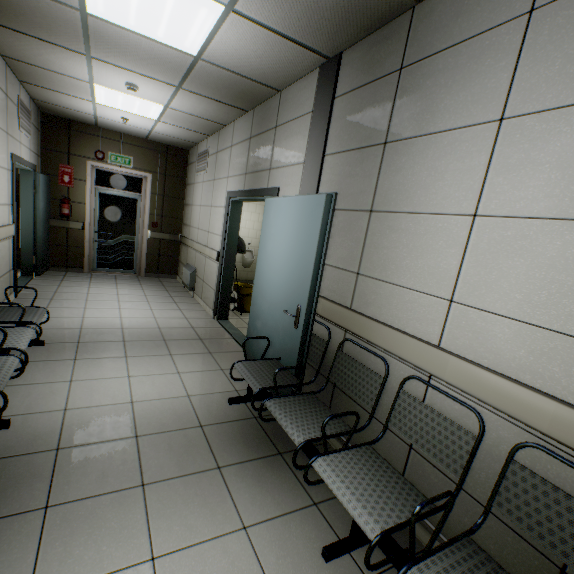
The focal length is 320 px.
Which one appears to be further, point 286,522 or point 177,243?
point 177,243

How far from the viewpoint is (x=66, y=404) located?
8.67 ft

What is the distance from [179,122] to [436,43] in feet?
16.1

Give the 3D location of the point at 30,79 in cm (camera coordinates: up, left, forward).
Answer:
(306, 380, 479)

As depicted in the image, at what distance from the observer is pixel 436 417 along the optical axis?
5.98 ft

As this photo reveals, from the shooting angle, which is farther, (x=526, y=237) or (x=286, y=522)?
(x=286, y=522)

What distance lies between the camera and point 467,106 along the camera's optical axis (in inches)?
73.9

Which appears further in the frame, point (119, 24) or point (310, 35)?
point (119, 24)

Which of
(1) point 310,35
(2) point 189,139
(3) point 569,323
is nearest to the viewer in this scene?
(3) point 569,323

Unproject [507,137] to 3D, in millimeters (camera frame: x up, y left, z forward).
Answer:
(757, -1120, 1681)

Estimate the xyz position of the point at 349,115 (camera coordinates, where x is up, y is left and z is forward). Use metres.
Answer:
(1.44, -0.52, 2.78)

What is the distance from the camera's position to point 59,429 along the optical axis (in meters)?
2.34

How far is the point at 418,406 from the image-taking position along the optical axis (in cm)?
193

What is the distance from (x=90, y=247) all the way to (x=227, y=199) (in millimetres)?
4425

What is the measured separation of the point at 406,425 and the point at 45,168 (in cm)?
837

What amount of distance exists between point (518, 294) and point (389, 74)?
1828mm

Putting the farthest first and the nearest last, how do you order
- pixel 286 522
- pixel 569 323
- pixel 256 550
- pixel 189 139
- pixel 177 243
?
1. pixel 177 243
2. pixel 189 139
3. pixel 286 522
4. pixel 256 550
5. pixel 569 323

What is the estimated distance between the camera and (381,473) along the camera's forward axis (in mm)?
1778

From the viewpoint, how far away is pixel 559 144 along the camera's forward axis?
4.88 feet

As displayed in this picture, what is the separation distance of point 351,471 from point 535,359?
109cm

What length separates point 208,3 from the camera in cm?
251

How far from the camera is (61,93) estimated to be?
206 inches

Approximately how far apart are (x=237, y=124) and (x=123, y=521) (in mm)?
5172
